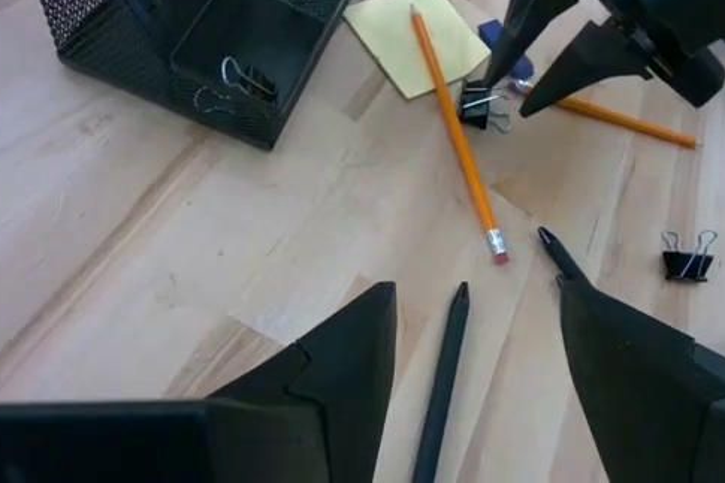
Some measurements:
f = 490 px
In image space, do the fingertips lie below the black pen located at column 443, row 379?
No.
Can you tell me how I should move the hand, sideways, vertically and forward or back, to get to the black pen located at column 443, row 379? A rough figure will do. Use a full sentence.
The fingertips will meet the black pen located at column 443, row 379 after a gripper-frame move of 0 inches to the left, 4 inches down and 4 inches forward.
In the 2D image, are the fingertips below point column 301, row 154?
Yes.
